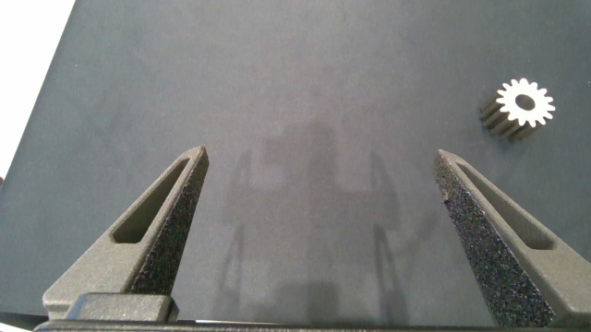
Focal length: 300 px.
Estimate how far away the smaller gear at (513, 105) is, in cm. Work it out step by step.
Physical span ≈ 4.0 cm
Edge pixels: (497, 91), (538, 127)
Span in pixels = sqrt((538 - 497)^2 + (127 - 91)^2) = 55 px
Distance from the camera = focal length * physical span / span in pixels = 300 * 4.0 / 55 = 21.8 cm
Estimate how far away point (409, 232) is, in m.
0.221
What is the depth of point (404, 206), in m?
0.228
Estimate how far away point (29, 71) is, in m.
0.284
